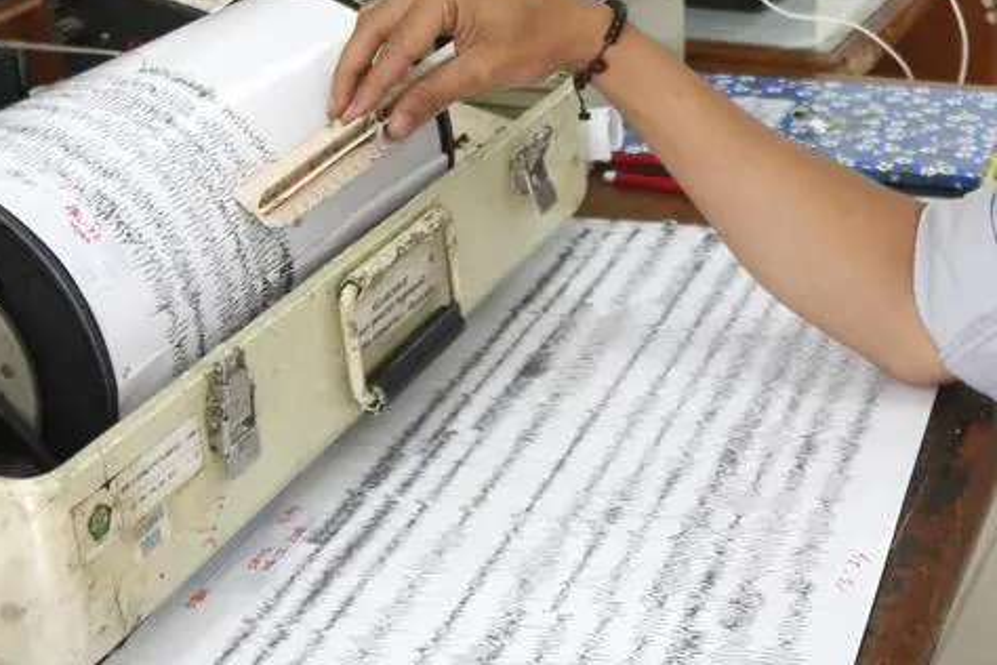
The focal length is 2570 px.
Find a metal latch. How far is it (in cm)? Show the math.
Position in the image: (232, 415)
Endpoints: (232, 352), (238, 476)
Apparent size = sqrt((238 - 232)^2 + (476 - 352)^2) = 124 px
Actual size ≈ 6.1 cm
Depth = focal length * actual size / apparent size = 2570 * 6.1 / 124 = 126.4 cm
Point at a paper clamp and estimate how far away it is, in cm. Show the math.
Position in the image: (327, 158)
Endpoints: (255, 215), (453, 53)
Apparent size = sqrt((453 - 255)^2 + (215 - 53)^2) = 256 px
Actual size ≈ 13.7 cm
Depth = focal length * actual size / apparent size = 2570 * 13.7 / 256 = 137.5 cm
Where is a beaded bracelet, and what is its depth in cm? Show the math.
Position in the image: (598, 59)
Endpoints: (581, 118), (621, 1)
Apparent size = sqrt((621 - 581)^2 + (118 - 1)^2) = 124 px
Actual size ≈ 7.4 cm
Depth = focal length * actual size / apparent size = 2570 * 7.4 / 124 = 153.4 cm
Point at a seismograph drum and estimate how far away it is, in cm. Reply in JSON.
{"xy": [112, 213], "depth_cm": 126.6}
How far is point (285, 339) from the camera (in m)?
1.303
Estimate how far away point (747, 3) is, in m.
2.276
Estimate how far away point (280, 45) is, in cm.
142.7
